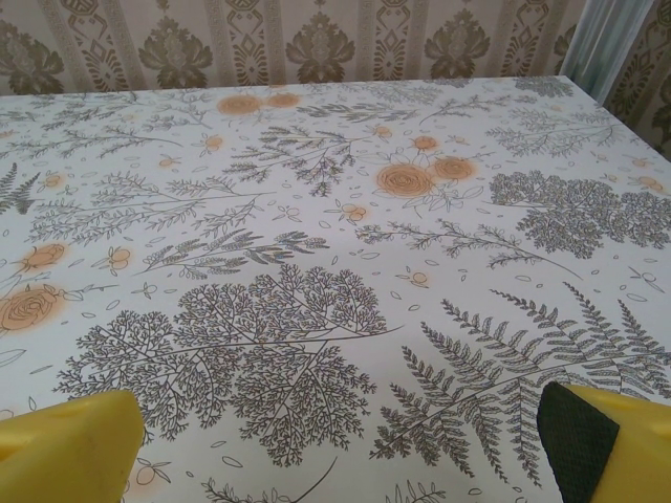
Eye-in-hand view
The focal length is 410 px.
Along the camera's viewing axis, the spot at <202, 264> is 24 centimeters out.
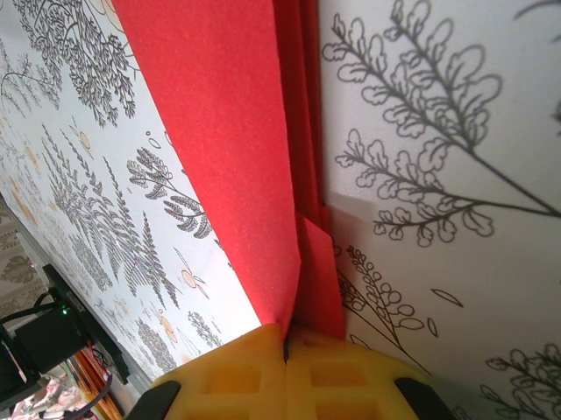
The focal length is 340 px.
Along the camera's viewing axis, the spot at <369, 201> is 6 centimeters out.
